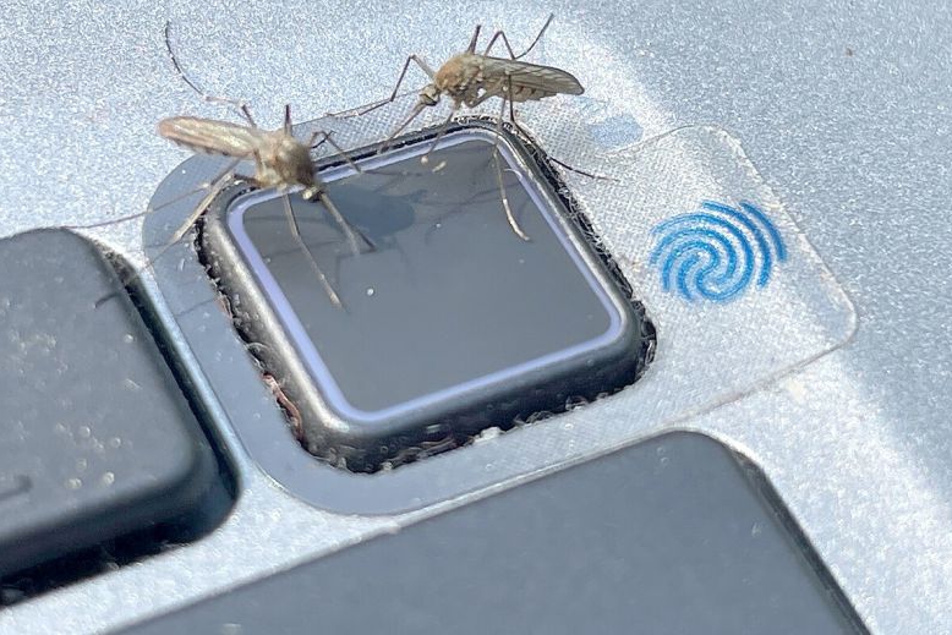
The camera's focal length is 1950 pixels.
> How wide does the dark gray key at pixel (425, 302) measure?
roughly 1.3 cm
